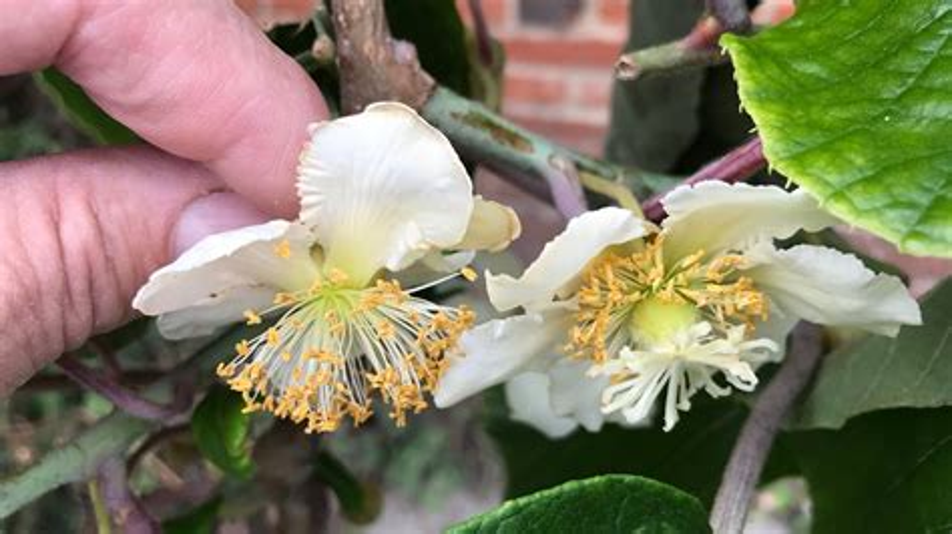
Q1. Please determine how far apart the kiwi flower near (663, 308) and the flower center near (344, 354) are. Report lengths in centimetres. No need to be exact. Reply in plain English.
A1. 4 centimeters

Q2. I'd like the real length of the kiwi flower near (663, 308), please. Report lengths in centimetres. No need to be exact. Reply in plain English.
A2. Around 5 centimeters, longest side.

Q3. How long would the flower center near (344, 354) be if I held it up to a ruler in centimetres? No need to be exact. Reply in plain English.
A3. It's 3 centimeters long.

